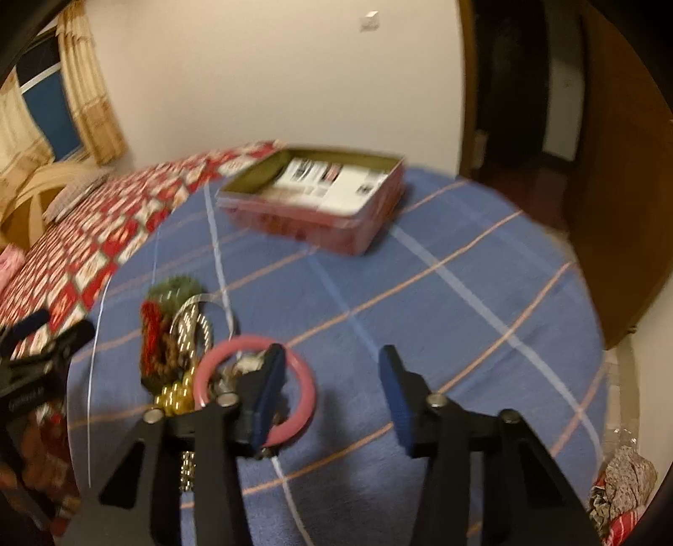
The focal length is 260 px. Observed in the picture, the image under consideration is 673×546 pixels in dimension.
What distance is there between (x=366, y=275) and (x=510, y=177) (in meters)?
2.14

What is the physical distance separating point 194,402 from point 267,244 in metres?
0.18

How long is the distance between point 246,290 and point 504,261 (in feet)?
0.81

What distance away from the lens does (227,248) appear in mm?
285

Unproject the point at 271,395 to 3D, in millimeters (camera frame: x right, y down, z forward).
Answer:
(-21, 40, 87)

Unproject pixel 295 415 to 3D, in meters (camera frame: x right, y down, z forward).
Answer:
(-0.020, 0.077, 0.140)

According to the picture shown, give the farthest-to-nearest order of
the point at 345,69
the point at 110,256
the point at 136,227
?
the point at 345,69
the point at 136,227
the point at 110,256

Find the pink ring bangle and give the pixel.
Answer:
(307,396)

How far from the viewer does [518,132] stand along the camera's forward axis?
69.88 inches

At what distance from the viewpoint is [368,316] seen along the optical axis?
7.68 inches

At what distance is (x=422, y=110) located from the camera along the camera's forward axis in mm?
1015

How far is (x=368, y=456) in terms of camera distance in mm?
125

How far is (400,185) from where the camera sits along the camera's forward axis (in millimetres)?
286

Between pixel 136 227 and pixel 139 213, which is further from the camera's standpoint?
pixel 139 213

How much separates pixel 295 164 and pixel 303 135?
1.25 m

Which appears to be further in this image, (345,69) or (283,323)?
(345,69)

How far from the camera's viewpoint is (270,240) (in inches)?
11.13

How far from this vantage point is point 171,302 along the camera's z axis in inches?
8.22
